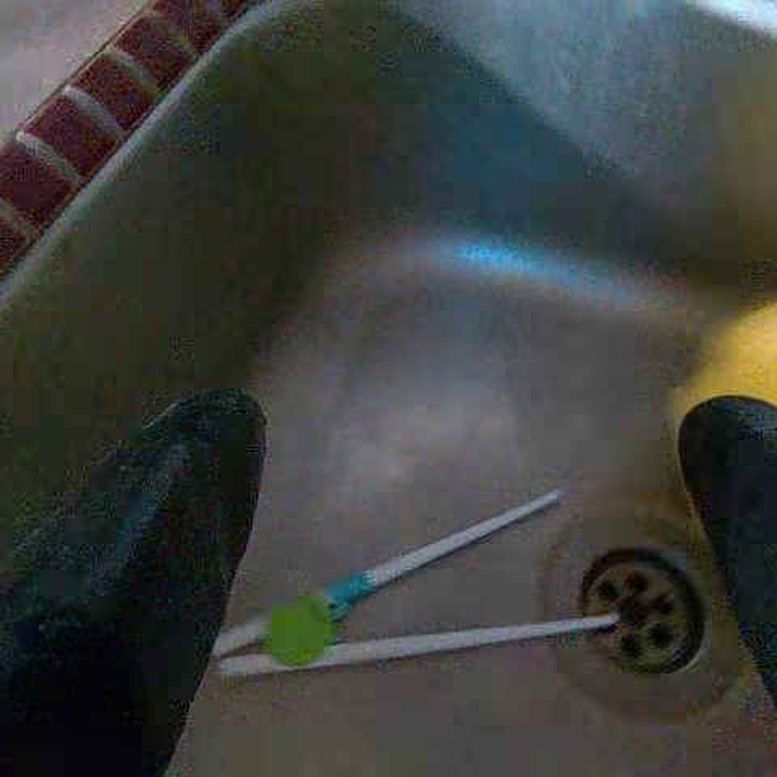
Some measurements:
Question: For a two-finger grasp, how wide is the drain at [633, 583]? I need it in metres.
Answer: ~0.048 m

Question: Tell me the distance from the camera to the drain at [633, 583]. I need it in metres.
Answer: ~0.263 m

